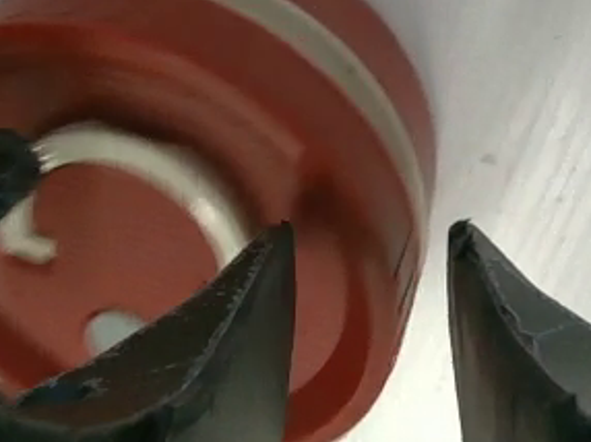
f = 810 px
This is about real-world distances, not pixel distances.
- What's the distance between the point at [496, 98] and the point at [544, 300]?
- around 10.3 cm
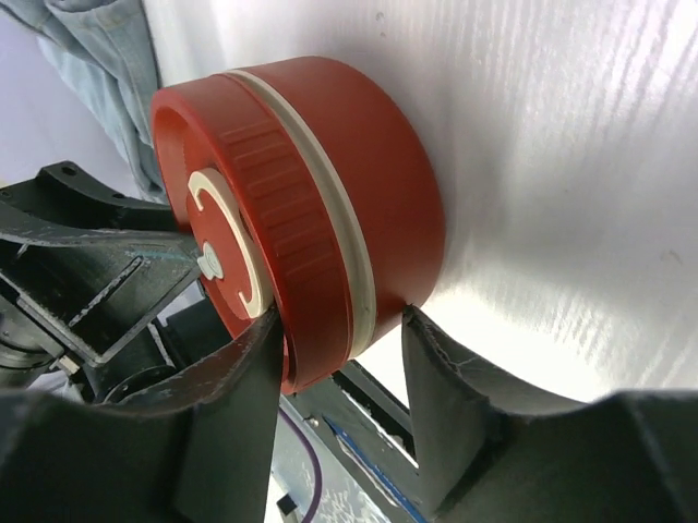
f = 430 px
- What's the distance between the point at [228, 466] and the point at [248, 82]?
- around 11.2 cm
